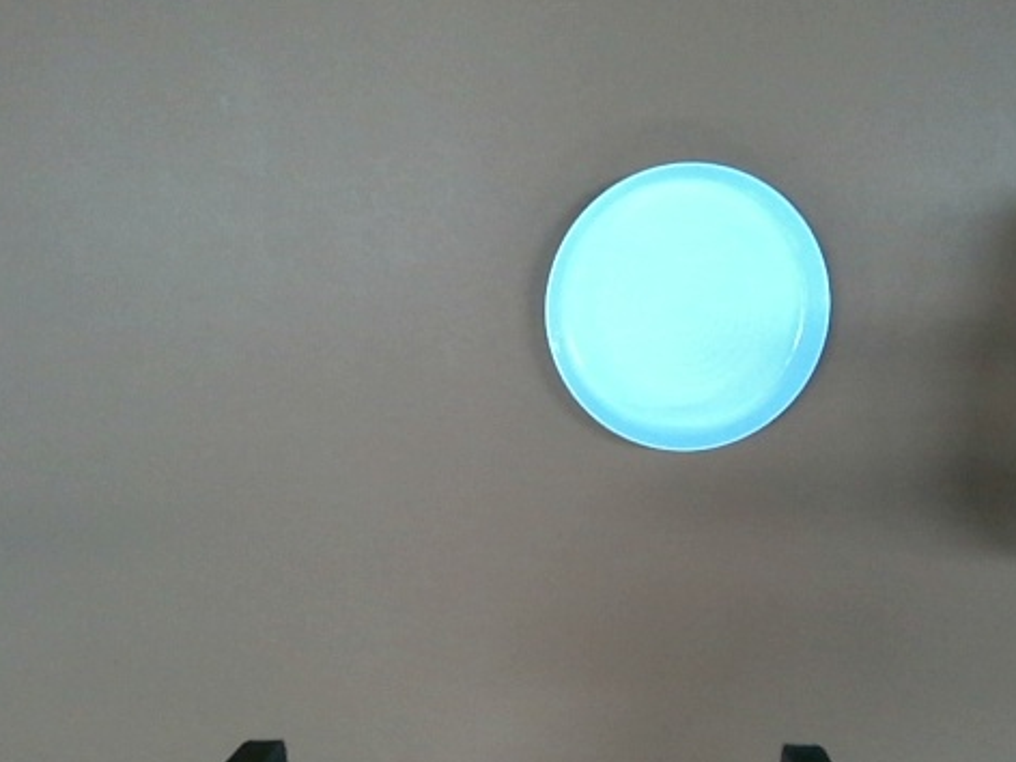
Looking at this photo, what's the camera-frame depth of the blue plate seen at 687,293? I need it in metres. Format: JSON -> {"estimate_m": 0.559}
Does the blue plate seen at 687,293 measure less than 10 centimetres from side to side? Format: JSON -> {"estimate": false}
